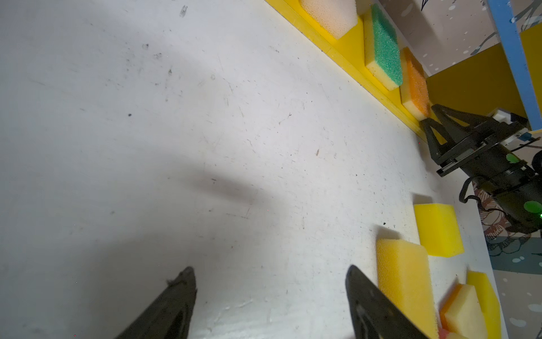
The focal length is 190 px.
<question>If the robot turned its wrist camera as little as possible so that the orange-topped sponge @ (415,94) just slipped out of view, would it turn right or left?</question>
<answer>left</answer>
<question>Of the two ends of the x-interval covering the white sponge @ (334,13) and the yellow sponge @ (439,233), which, left or right, is set by the yellow sponge @ (439,233)?</question>
<answer>right</answer>
<question>If the green-topped sponge @ (382,57) slid sideways at a constant speed, which way, left or right, would get it out of the photo later?</question>
<answer>left</answer>
<question>Which side edge of the image, right or left, would the orange-topped sponge @ (415,94) reach first if pushed sideways along the shortest route out?</question>
<answer>right</answer>
<question>In the camera's view, should the gripper head right or left to get from the white sponge @ (334,13) to the yellow sponge @ (439,233)?</question>
<answer>right</answer>
